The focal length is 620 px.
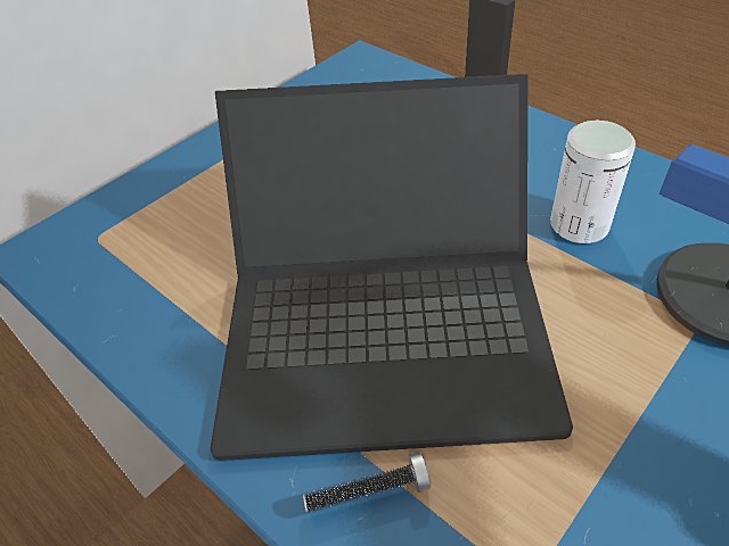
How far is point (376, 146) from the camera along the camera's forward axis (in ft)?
2.045

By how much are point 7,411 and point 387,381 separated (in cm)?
139.9

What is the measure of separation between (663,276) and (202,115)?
0.753 meters

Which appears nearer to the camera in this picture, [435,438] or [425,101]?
[435,438]

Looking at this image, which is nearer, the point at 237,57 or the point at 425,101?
the point at 425,101

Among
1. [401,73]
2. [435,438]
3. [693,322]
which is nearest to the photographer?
[435,438]

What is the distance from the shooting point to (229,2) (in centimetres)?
97.0

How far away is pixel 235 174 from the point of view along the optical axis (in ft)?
2.078

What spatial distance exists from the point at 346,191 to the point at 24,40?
47.0cm

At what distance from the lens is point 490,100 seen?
0.609 meters

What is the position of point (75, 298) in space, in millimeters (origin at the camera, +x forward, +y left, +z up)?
(672, 306, -27)

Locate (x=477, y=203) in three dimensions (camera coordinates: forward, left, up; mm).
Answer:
(636, -118, 73)

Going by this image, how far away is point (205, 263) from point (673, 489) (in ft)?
1.667

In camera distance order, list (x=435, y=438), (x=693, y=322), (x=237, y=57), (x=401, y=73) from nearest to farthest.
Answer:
(x=435, y=438)
(x=693, y=322)
(x=401, y=73)
(x=237, y=57)

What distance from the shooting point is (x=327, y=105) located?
0.614 m

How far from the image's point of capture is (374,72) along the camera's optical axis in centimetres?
95.9

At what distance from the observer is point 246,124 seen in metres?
0.620

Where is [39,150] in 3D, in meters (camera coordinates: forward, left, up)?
(0.858, 0.439, 0.166)

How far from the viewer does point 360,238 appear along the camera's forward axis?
0.648m

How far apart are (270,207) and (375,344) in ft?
0.592

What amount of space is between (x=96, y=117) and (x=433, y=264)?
1.823ft

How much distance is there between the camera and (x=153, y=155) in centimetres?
99.7

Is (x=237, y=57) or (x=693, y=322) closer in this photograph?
(x=693, y=322)
